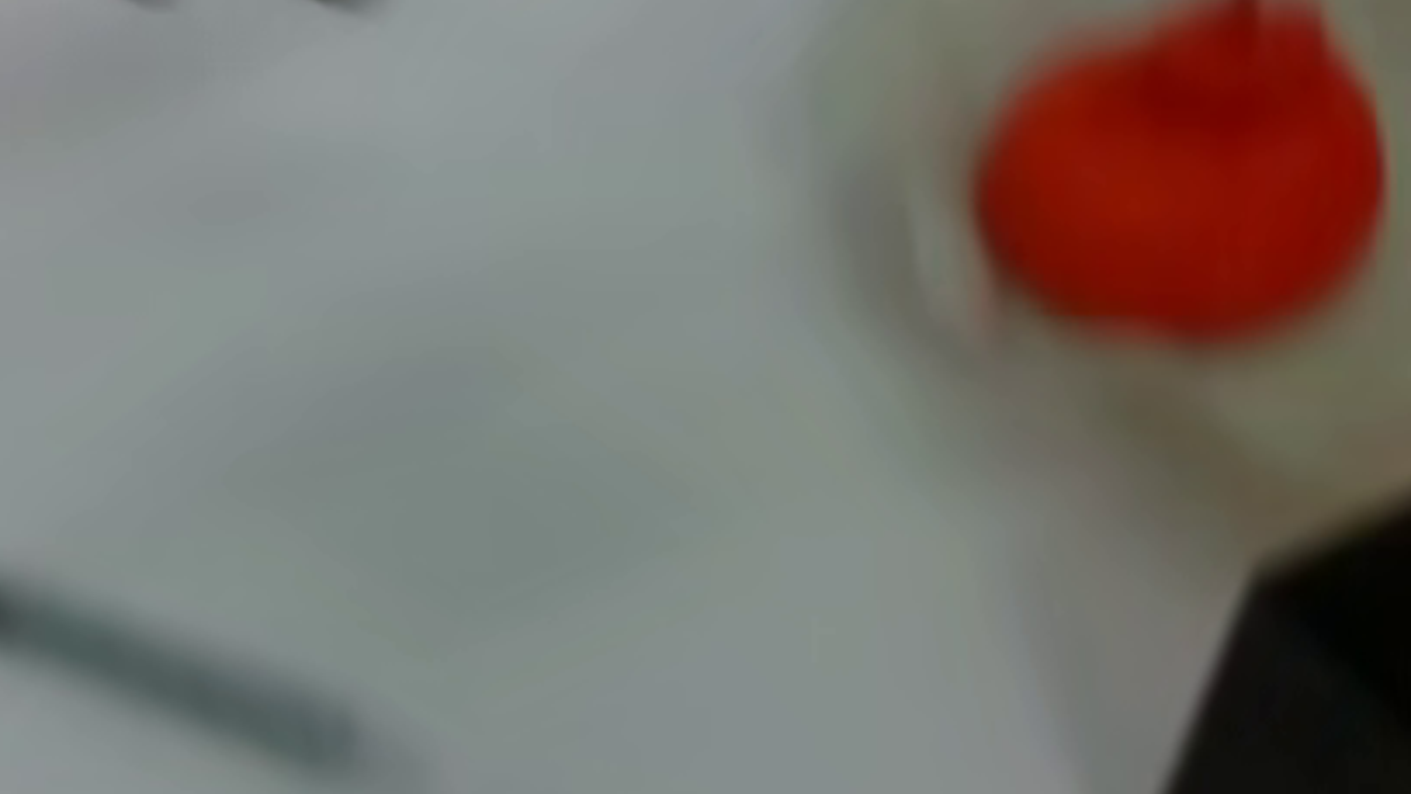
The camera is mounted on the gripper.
**Question:** The grey glue is the target. Which way does the red-orange orange @ 1183,171 have to move in the image to reach it, right or left?
**Answer:** Left

**Question:** Ignoring left and right, is the red-orange orange @ 1183,171 up or down from the grey glue in the picture?
**Answer:** Up

